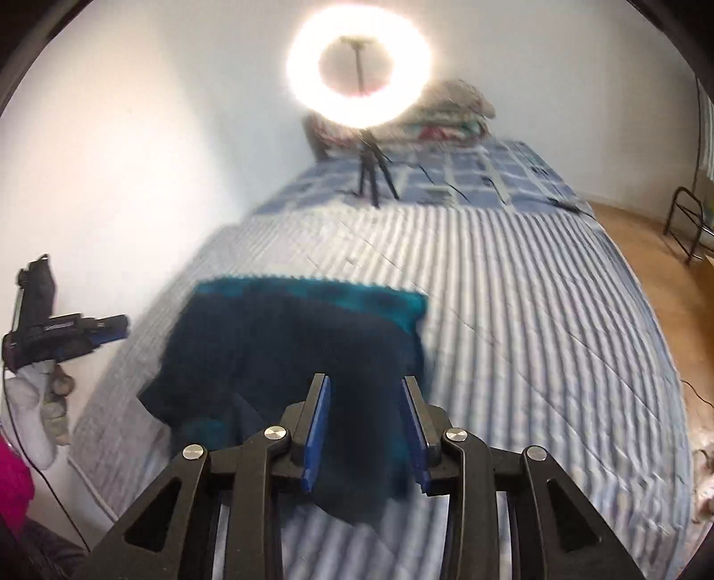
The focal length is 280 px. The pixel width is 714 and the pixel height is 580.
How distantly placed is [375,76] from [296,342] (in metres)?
0.572

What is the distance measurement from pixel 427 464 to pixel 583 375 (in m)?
0.301

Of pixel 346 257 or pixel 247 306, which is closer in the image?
pixel 247 306

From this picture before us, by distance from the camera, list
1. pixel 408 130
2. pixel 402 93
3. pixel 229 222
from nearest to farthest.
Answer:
1. pixel 402 93
2. pixel 229 222
3. pixel 408 130

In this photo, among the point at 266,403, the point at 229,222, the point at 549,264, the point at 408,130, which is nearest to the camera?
the point at 266,403

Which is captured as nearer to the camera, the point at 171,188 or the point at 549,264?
the point at 549,264

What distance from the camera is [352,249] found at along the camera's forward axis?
499 mm

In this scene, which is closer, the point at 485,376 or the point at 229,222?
the point at 485,376

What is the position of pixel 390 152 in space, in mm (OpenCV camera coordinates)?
(139, -669, 1047)

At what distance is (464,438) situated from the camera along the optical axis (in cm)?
7.2

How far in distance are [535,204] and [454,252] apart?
0.341 meters

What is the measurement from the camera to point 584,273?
1.138 ft

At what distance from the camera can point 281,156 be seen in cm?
93.5

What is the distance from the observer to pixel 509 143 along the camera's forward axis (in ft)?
3.483

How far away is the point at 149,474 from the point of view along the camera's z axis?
0.770 feet

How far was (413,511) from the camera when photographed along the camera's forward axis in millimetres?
196

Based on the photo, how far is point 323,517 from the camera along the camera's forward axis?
0.667 feet

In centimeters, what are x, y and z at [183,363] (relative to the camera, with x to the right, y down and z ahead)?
(-20.0, 6.4, 26.7)

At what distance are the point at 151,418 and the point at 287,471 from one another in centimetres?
39.0

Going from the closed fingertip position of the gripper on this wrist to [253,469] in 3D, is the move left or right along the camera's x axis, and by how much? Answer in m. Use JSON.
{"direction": "left", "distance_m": 0.028}

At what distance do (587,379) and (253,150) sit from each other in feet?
3.488

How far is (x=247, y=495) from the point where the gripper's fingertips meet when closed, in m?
0.084

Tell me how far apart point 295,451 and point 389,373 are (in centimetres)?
15.4

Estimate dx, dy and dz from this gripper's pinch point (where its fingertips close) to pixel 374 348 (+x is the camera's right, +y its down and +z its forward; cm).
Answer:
(1.2, -0.3, 10.0)

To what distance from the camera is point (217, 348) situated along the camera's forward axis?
26.6 centimetres

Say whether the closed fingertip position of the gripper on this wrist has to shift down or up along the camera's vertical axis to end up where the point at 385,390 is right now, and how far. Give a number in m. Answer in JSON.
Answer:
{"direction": "down", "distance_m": 0.028}

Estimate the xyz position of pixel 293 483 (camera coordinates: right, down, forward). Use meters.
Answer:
(-0.017, 0.048, 0.062)
